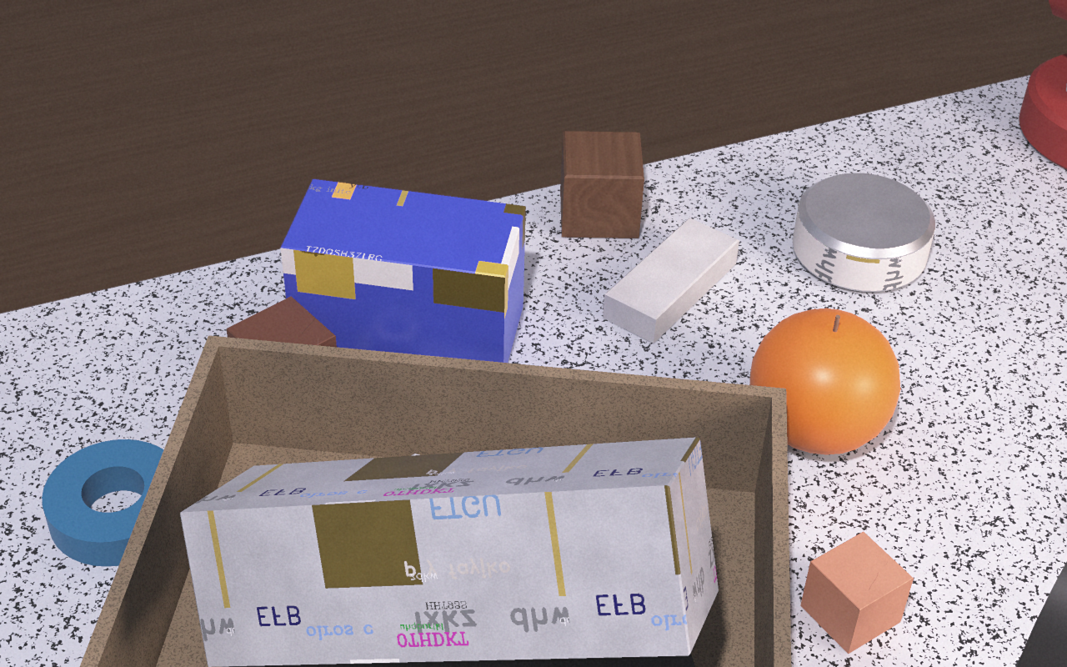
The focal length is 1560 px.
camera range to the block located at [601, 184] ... 97 cm
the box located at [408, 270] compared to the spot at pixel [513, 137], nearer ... the box located at [408, 270]
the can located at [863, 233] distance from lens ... 96 cm
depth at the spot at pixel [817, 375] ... 82 cm
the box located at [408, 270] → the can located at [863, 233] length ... 29 cm
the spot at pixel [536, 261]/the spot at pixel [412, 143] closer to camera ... the spot at pixel [536, 261]
